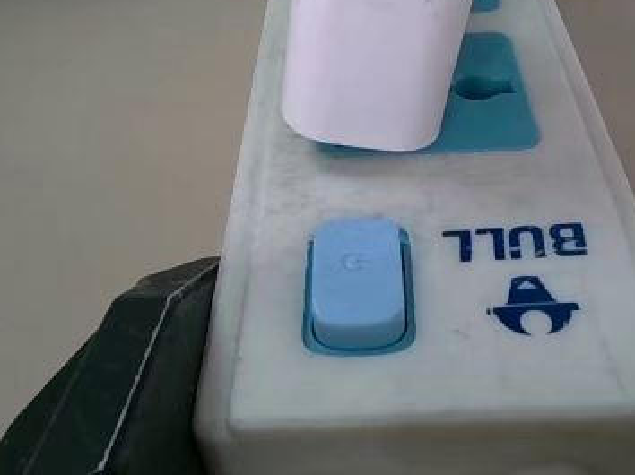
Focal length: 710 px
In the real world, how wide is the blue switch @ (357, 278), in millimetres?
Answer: 11
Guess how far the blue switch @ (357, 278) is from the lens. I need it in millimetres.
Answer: 81
